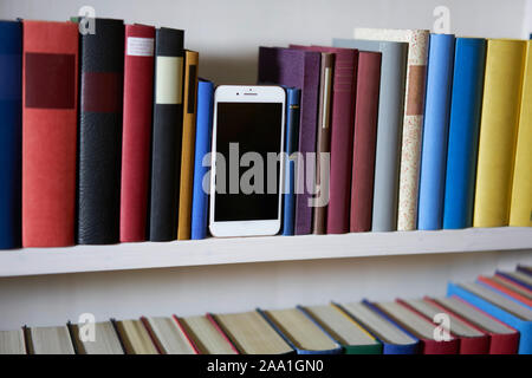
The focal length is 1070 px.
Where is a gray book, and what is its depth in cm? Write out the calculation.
Position in the image: (387, 128)
Edge pixels: (384, 43), (389, 229)
Span in the image = sqrt((389 - 384)^2 + (229 - 43)^2) = 186 px
Actual span ≈ 20.0 cm
Depth = focal length * actual span / span in the image = 1070 * 20.0 / 186 = 115.1 cm
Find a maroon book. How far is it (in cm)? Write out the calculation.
Position in the image: (137, 131)
Edge pixels: (133, 240), (140, 25)
Span in the image = sqrt((140 - 133)^2 + (240 - 25)^2) = 215 px
Actual span ≈ 21.1 cm
Depth = focal length * actual span / span in the image = 1070 * 21.1 / 215 = 105.0 cm
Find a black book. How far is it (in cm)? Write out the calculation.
Position in the image: (99, 132)
Edge pixels: (97, 243), (104, 19)
Span in the image = sqrt((104 - 97)^2 + (243 - 19)^2) = 224 px
Actual span ≈ 21.8 cm
Depth = focal length * actual span / span in the image = 1070 * 21.8 / 224 = 104.1 cm
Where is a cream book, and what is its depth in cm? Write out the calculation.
Position in the image: (410, 115)
Edge pixels: (403, 30), (413, 228)
Span in the image = sqrt((413 - 403)^2 + (228 - 30)^2) = 198 px
Actual span ≈ 21.4 cm
Depth = focal length * actual span / span in the image = 1070 * 21.4 / 198 = 115.6 cm
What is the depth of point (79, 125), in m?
1.029
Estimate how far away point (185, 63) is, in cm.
105.2
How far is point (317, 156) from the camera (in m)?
1.117
